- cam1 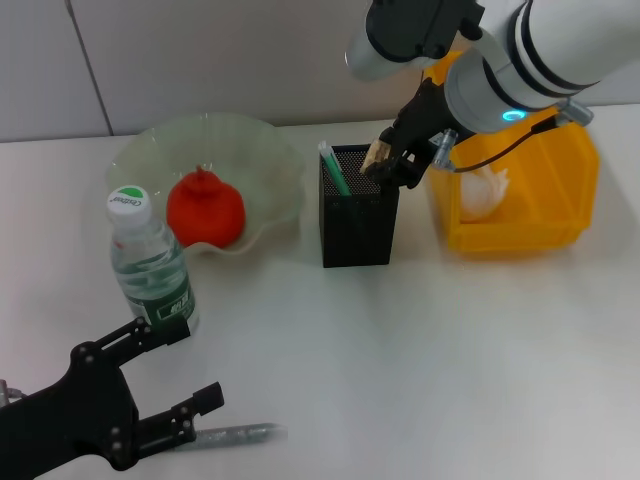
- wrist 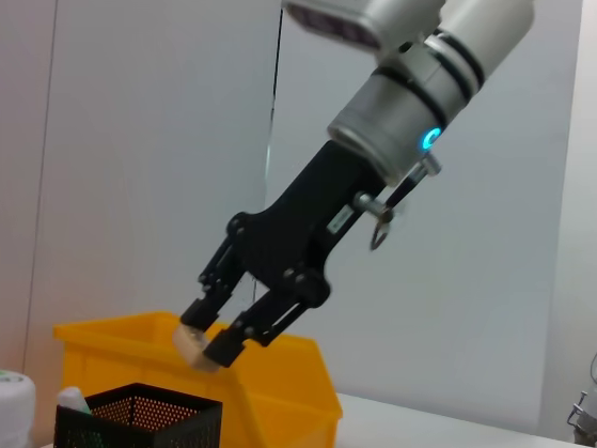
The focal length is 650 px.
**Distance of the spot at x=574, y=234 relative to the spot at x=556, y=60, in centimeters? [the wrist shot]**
173.1 centimeters

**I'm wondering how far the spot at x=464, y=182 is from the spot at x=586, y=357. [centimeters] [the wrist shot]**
180.5 centimeters

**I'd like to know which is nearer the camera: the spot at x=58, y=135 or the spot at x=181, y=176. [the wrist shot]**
the spot at x=58, y=135

